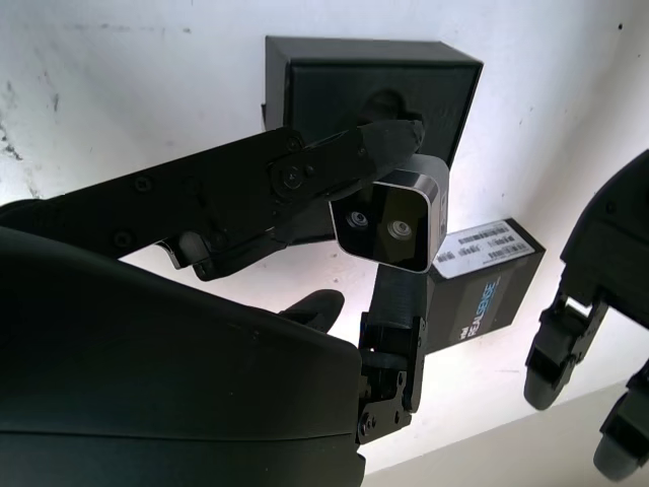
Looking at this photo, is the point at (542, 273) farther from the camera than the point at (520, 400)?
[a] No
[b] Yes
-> [a] No
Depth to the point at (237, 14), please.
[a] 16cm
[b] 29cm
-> [a] 16cm
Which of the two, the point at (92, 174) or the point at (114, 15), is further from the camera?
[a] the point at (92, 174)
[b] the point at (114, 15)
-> [a] the point at (92, 174)
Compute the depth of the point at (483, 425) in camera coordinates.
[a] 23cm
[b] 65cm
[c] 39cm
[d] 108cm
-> [b] 65cm
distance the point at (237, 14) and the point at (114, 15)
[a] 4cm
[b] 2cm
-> [a] 4cm
